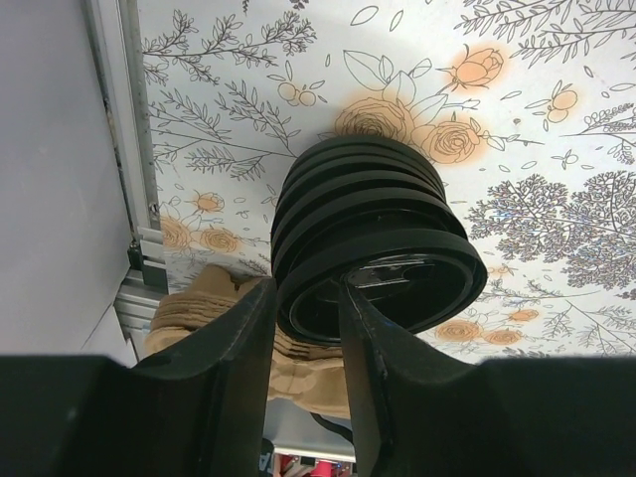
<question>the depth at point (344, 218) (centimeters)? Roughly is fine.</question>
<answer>Close to 15cm.</answer>
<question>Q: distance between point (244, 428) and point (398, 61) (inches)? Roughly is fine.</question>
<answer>They're about 6in apart.</answer>
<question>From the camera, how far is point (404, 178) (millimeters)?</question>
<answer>Estimated at 161mm.</answer>
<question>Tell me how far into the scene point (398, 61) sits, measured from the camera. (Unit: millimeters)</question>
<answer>Approximately 174mm.</answer>
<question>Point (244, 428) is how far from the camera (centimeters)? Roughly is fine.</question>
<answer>Its depth is about 8cm.</answer>
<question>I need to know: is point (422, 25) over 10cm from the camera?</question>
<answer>Yes.</answer>
